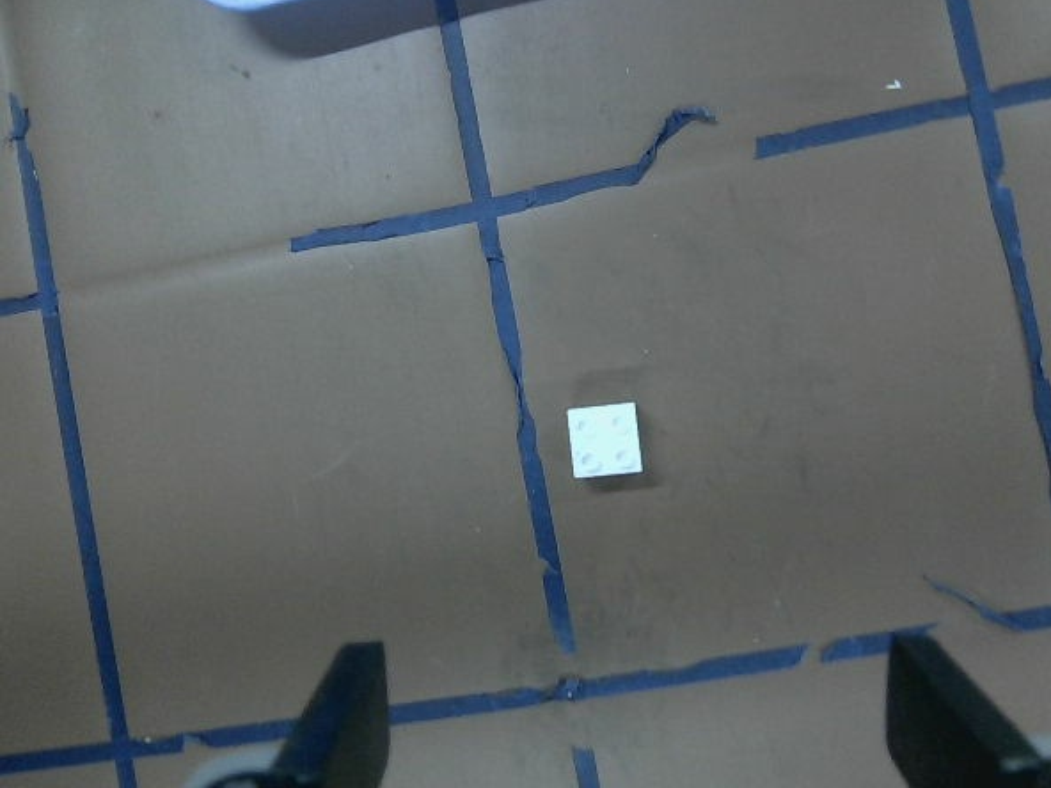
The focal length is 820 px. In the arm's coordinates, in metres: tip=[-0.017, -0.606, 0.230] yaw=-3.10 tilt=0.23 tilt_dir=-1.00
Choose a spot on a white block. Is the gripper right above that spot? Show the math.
White block: at (600, 432)
Where the gripper would land: (658, 532)
Offset right in the image ≈ -0.024 m
Offset up in the image ≈ 0.048 m
Image right, in the arm's axes = (cos(yaw), sin(yaw)) = (cos(-3.10), sin(-3.10)) = (-0.999, -0.042)
Image up, in the arm's axes = (-sin(yaw), cos(yaw)) = (0.042, -0.999)
Move = offset right · image right + offset up · image up = -0.024 · (-0.999, -0.042) + 0.048 · (0.042, -0.999) = (0.026, -0.047) m
Target = tip + move = (-0.017, -0.606) + (0.026, -0.047) = (0.009, -0.653) m
Length of the move = √(0.026² + (-0.047)²) = 0.054 m
Lined up (within 0.02 m)? 0.054 ≥ 0.02, so no
